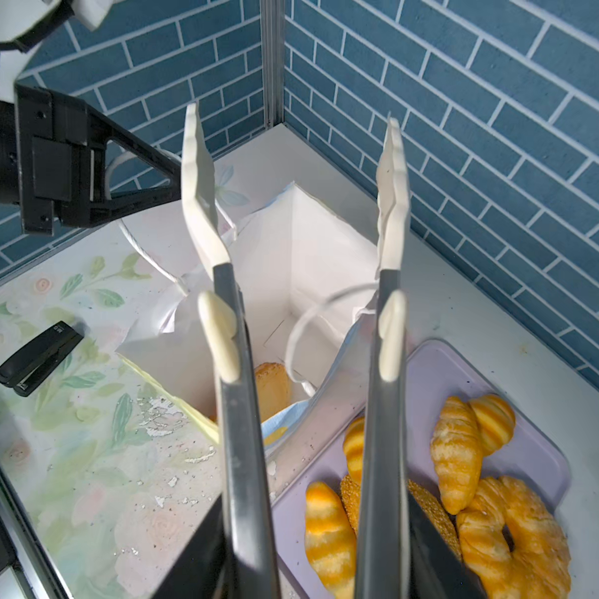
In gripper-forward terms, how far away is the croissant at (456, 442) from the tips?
0.259 metres.
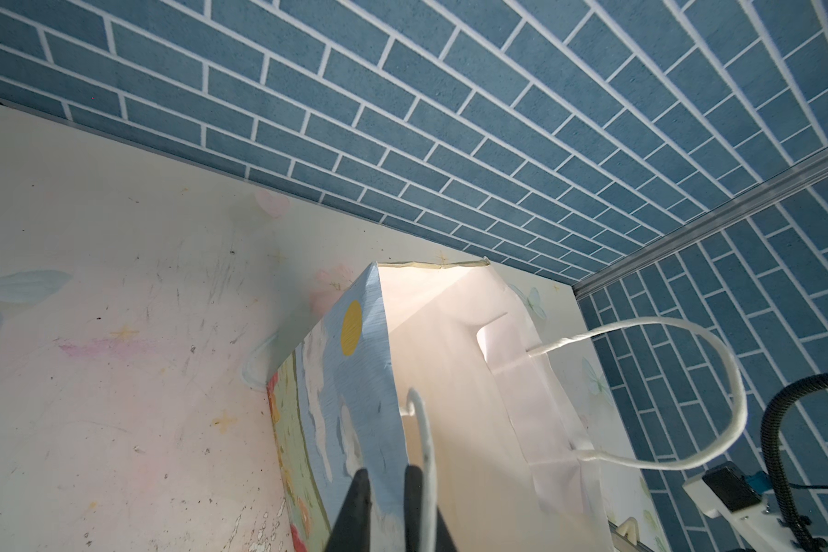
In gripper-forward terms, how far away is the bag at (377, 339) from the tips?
0.029 metres.
